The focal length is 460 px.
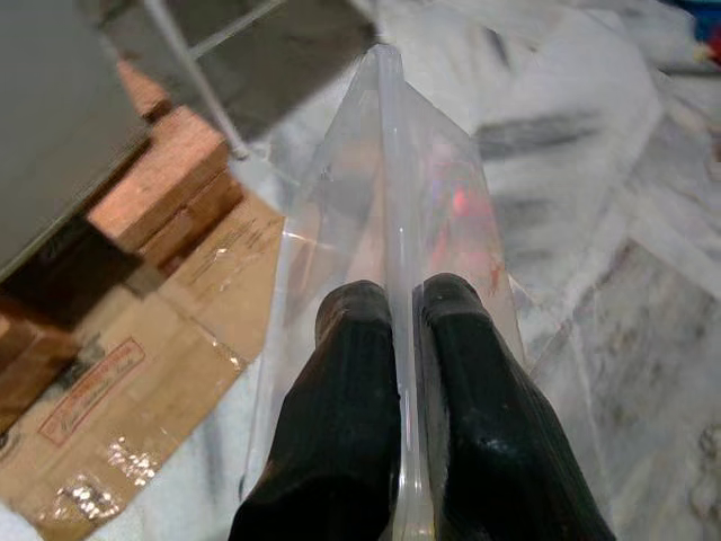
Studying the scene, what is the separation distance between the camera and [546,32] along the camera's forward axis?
3.332 feet

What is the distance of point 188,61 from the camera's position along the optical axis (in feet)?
2.224

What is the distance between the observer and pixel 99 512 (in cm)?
64.3

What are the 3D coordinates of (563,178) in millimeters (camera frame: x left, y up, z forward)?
(-407, 176, 910)

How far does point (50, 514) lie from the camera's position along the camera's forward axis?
24.93 inches

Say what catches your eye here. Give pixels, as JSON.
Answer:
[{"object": "clear plastic bag", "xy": [388, 191]}]

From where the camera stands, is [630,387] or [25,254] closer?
[25,254]

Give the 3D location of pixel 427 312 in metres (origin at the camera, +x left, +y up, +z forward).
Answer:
(-0.012, -0.008, 0.079)

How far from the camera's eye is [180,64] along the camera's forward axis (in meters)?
0.677

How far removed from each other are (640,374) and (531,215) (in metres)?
0.352

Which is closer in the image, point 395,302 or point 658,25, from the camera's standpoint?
point 395,302

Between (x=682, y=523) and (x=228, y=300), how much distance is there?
857mm

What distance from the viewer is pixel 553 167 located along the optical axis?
2.999ft

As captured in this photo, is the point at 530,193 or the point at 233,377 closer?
the point at 233,377

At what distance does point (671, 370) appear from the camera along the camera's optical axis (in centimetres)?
84.1

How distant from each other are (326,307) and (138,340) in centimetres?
72.2

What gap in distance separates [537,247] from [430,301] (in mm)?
845

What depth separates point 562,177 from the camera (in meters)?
0.911
